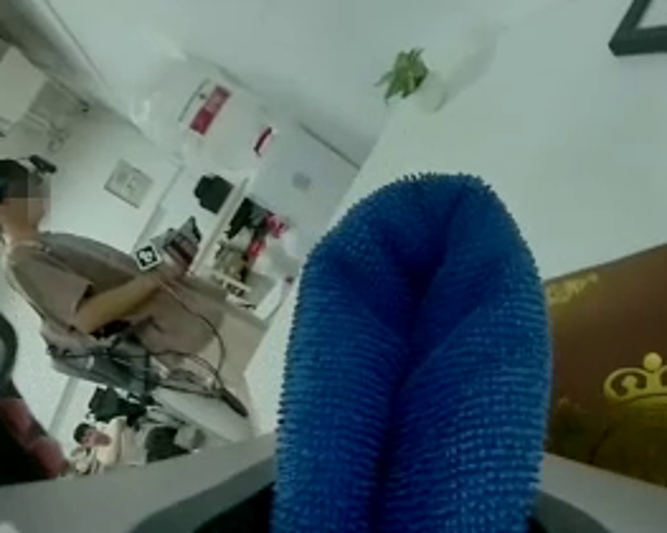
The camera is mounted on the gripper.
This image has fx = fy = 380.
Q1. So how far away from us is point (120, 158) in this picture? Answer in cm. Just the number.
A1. 444.8

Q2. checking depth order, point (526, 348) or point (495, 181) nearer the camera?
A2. point (526, 348)

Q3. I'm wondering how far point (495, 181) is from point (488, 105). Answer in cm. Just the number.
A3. 12.5

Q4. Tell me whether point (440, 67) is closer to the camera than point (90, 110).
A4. Yes

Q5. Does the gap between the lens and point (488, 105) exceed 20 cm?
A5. Yes

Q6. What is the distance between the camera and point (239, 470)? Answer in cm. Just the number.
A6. 7.9

